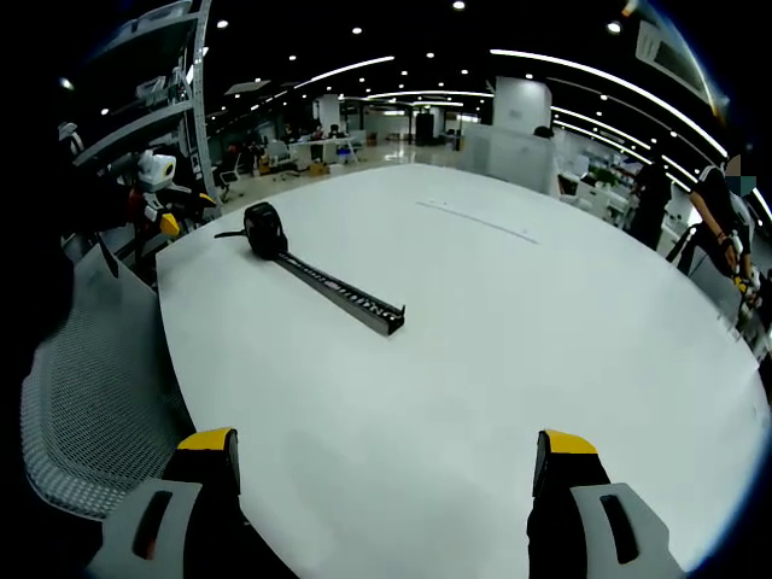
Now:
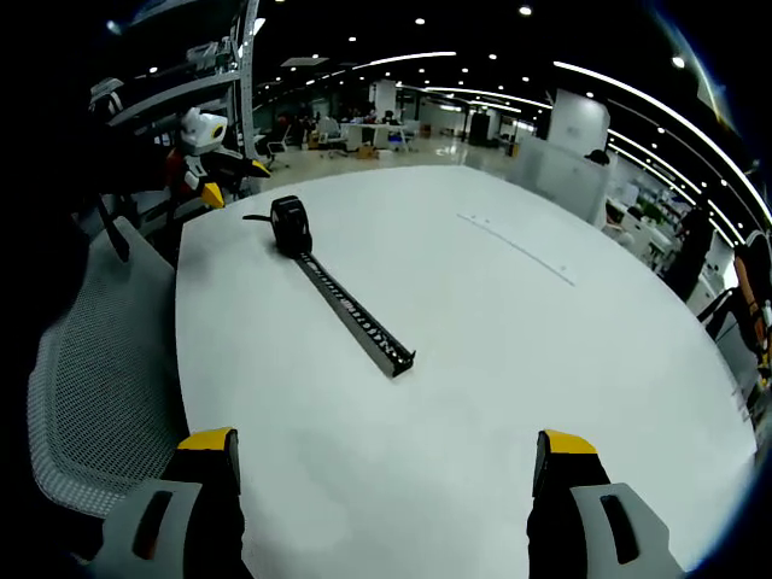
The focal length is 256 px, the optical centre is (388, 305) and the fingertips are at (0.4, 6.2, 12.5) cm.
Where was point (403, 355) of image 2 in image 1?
[394, 313]
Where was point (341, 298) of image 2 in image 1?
[325, 281]
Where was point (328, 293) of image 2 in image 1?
[312, 280]
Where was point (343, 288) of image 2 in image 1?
[324, 273]
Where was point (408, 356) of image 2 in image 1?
[398, 313]
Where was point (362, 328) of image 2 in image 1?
[350, 301]
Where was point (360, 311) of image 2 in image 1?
[345, 288]
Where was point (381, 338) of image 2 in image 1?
[370, 304]
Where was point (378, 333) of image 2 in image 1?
[366, 301]
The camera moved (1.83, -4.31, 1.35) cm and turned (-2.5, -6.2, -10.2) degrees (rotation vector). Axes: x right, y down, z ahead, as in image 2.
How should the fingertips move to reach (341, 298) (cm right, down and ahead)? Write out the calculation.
In image 1: (325, 281)
Lens distortion: small
Corrected for the turn = (325, 281) rotated by (2.5, 6.2, 10.2) degrees = (359, 262)
Disparity in y = 262 - 298 = -36 px
Pixels from centre = 262 - 305 = -43 px
Depth = (focal length * move down - pixels from centre * move ahead) / disparity = (256 * (-4.31) - (-43) * 1.35) / (-36) = (-1103.36 - (-58.05)) / (-36) = -1045.31 / (-36) = 29.0 cm
Right of the camera = (x - centre x) * depth / focal length = (341 - 388) * 29.0 / 256 = -5.3 cm
Down from the camera = (y - centre y) * depth / focal length = (298 - 305) * 29.0 / 256 = -0.8 cm
Offset = (right, down, depth) - fingertips = (-5.3, -0.8, 29.0) - (0.4, 6.2, 12.5) = (-5.7, -7.0, 16.5) cm
If I closed now, would that point be between the fingertips? no
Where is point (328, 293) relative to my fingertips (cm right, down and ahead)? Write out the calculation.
In image 1: (312, 280)
Lens distortion: small
Corrected for the turn = (312, 280) rotated by (2.5, 6.2, 10.2) degrees = (347, 259)
Disparity in y = 259 - 293 = -34 px
Pixels from centre = 259 - 305 = -46 px
Depth = (focal length * move down - pixels from centre * move ahead) / disparity = (256 * (-4.31) - (-46) * 1.35) / (-34) = (-1103.36 - (-62.1)) / (-34) = -1041.26 / (-34) = 30.6 cm
Right of the camera = (x - centre x) * depth / focal length = (328 - 388) * 30.6 / 256 = -7.2 cm
Down from the camera = (y - centre y) * depth / focal length = (293 - 305) * 30.6 / 256 = -1.4 cm
Offset = (right, down, depth) - fingertips = (-7.2, -1.4, 30.6) - (0.4, 6.2, 12.5) = (-7.6, -7.6, 18.1) cm
If I closed now, would that point be between the fingertips? no
